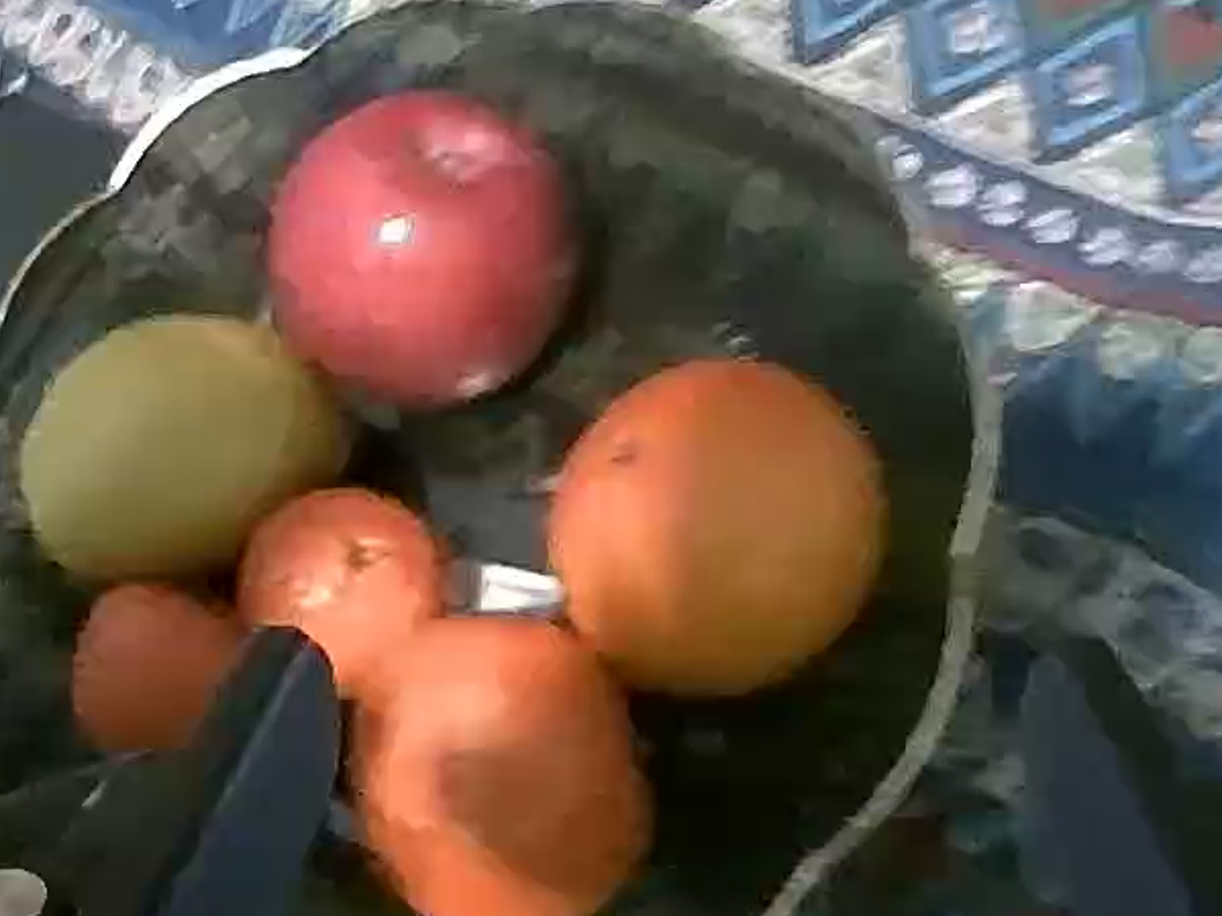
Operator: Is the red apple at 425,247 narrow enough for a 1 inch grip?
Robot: no
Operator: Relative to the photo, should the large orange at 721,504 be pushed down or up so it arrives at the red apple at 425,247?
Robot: up
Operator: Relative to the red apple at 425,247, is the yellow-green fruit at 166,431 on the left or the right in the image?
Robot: left
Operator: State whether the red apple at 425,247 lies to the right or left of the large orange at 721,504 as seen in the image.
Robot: left
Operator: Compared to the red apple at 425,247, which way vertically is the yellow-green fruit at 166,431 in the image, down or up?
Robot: down
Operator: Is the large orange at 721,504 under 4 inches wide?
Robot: yes
